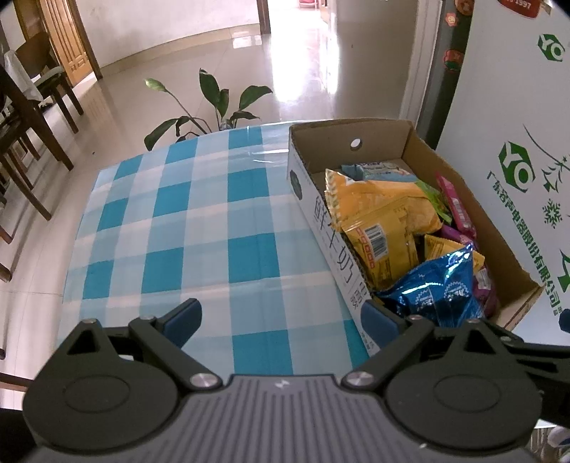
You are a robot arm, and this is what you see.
Can you see whether the potted plant seen at x=210, y=88 or the blue-and-white checked tablecloth seen at x=185, y=228 is farther from the camera?
the potted plant

the depth at the spot at pixel x=340, y=302?
26.1 cm

what is distance between the potted plant seen at x=210, y=88 and the blue-and-white checked tablecloth seen at x=185, y=228
52.3 cm

Report the depth value at the spot at pixel x=127, y=274.
29.5 cm

Which is the far one, the spot at pixel x=123, y=402 or the spot at pixel x=261, y=333?
the spot at pixel x=261, y=333

how far the spot at pixel x=123, y=402 from the spot at pixel x=193, y=73
187.3 cm

